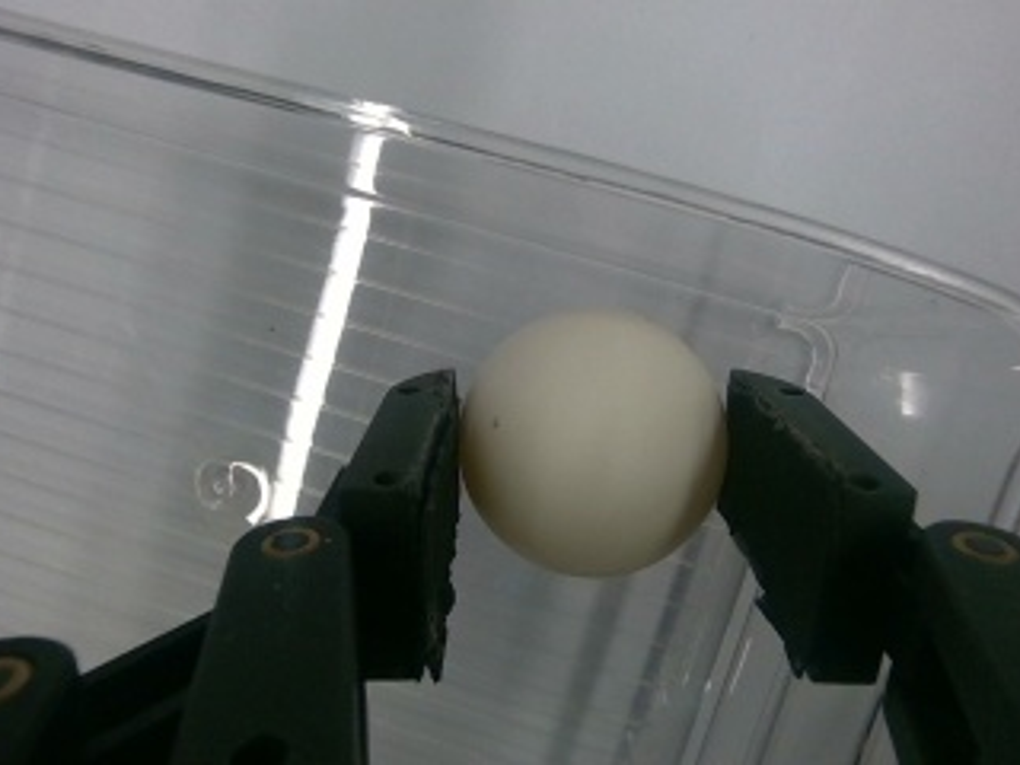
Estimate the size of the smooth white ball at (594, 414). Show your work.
Real size ≈ 3.7 cm
Endpoints: (594, 310), (594, 575)
Apparent size = 575 - 310 = 265 px
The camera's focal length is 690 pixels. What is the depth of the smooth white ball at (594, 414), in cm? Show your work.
Distance = focal length · real size / apparent size = 690 · 3.7 / 265 = 9.6 cm
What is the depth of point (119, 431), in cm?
16.8
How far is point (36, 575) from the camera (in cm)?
17.5
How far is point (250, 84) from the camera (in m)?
0.156
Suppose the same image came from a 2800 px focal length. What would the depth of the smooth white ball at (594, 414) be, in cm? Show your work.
Distance = focal length · real size / apparent size = 2800 · 3.7 / 265 = 39.1 cm
